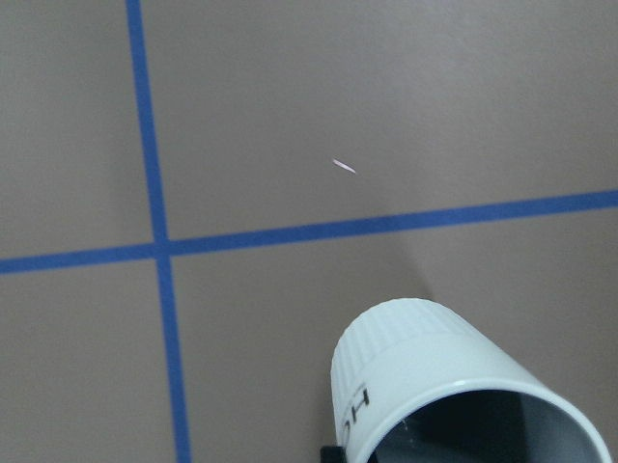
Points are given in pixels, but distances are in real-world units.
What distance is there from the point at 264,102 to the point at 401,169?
9.1 centimetres

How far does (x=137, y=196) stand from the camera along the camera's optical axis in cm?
27.4

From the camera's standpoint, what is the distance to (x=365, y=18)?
0.266 meters

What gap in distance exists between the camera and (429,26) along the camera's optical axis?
264 millimetres

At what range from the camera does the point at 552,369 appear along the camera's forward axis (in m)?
0.253

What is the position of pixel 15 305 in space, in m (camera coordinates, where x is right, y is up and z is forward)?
(-0.185, -0.047, 0.279)

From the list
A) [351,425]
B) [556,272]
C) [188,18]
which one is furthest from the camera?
[188,18]

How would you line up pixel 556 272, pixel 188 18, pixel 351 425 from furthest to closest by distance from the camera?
pixel 188 18, pixel 556 272, pixel 351 425

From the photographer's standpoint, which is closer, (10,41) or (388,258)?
(388,258)

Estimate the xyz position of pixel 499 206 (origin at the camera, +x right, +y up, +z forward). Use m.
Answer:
(0.109, 0.013, 0.257)

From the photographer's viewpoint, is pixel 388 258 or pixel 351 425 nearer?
pixel 351 425

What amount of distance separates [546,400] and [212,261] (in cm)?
18.7

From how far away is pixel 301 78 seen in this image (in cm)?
26.6

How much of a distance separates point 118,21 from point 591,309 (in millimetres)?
331

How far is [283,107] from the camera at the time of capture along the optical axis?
0.267 meters

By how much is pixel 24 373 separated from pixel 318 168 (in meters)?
0.223

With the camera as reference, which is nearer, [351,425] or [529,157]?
[351,425]

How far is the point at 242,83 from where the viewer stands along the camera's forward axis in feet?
0.885

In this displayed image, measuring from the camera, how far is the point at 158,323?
0.271m

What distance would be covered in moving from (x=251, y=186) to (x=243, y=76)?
0.220 ft

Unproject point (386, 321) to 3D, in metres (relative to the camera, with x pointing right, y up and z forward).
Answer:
(0.034, -0.040, 0.196)

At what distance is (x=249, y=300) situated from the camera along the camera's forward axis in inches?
10.53
